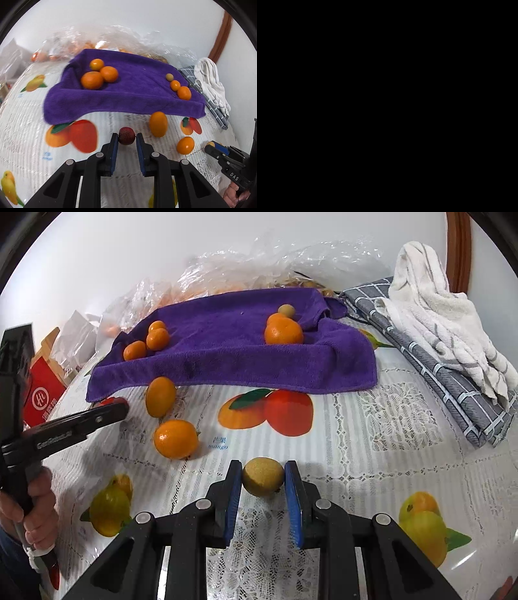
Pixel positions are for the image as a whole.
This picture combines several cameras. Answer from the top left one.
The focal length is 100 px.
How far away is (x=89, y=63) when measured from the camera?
235 millimetres

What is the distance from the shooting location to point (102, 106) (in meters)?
0.150

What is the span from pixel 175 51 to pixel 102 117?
0.367 meters

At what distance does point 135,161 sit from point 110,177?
1.59 inches

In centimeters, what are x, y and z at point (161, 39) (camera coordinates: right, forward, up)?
(13.7, 30.4, 28.9)

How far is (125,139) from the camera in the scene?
11.5 centimetres

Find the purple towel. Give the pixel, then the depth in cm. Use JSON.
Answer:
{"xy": [128, 99], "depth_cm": 15.1}

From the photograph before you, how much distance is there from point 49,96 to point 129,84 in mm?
167

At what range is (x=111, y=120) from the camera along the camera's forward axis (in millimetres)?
155

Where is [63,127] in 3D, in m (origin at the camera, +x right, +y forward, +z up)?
(-0.095, 0.122, -0.025)

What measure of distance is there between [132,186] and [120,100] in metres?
0.125

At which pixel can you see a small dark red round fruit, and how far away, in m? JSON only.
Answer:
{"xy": [127, 133], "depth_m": 0.118}

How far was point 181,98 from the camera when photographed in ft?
0.746

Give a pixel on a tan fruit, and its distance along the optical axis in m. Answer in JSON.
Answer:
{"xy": [169, 77], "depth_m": 0.281}

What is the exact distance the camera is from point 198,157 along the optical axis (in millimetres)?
144

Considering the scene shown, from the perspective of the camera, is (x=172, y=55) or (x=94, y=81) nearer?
(x=94, y=81)

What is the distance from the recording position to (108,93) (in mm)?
138

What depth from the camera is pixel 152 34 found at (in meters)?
0.287

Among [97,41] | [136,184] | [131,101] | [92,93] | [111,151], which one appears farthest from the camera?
[97,41]

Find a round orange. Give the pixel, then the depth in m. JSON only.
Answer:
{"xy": [185, 145], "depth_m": 0.132}

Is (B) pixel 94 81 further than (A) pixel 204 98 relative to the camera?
No
